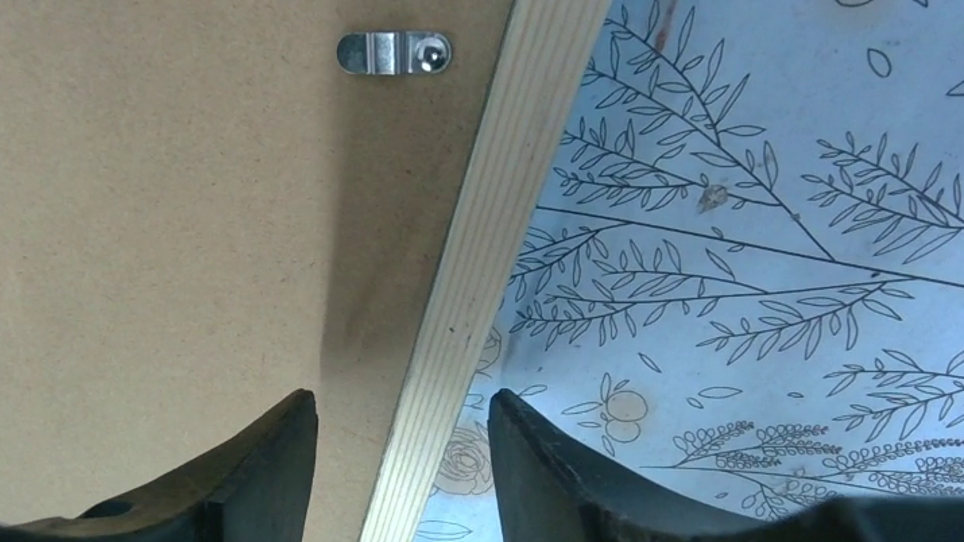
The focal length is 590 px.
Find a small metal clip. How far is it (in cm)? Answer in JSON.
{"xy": [372, 53], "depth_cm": 11.6}
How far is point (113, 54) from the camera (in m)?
0.133
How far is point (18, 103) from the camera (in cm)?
14.6
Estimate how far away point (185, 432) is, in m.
0.188
